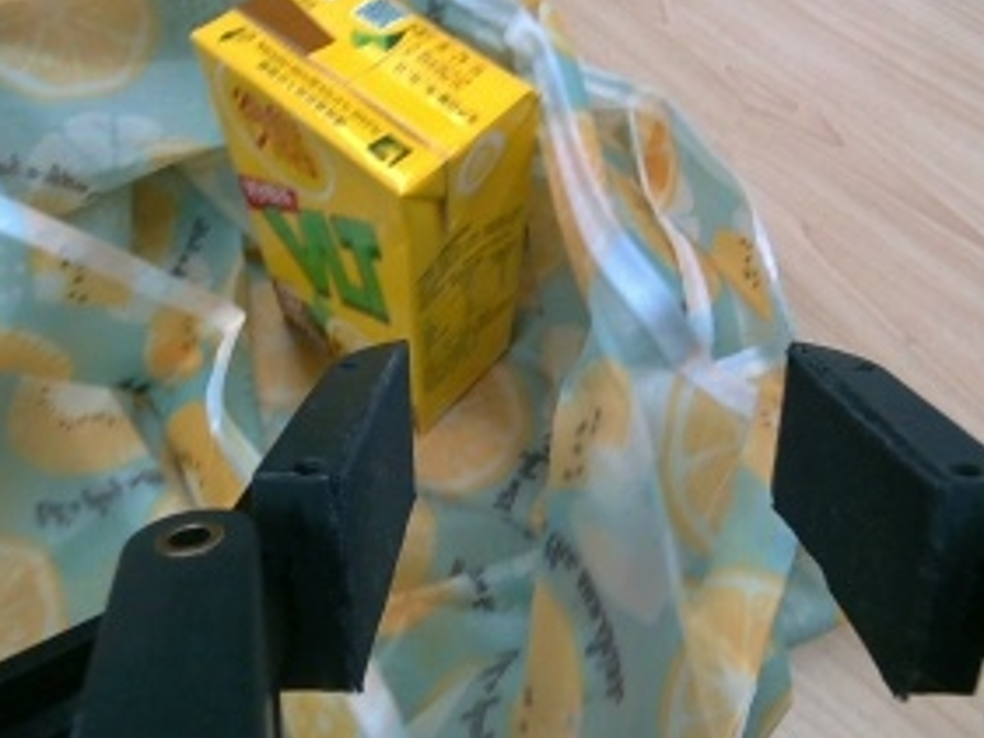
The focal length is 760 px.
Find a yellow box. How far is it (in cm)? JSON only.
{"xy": [379, 124], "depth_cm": 14.5}
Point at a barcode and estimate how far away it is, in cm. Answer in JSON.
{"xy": [379, 12], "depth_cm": 16.0}
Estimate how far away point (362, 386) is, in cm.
9.0
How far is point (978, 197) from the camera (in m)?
0.304
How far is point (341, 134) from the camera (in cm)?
14.3
